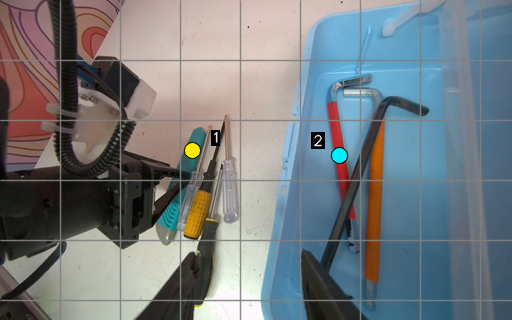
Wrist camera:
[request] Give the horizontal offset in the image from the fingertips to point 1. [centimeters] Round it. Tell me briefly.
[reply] Maybe 8 centimeters left.
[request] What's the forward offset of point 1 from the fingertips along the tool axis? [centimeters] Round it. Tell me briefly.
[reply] 18 centimeters in the pointing direction.
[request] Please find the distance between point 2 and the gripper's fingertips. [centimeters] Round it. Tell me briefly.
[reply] 15 centimeters in a straight line.
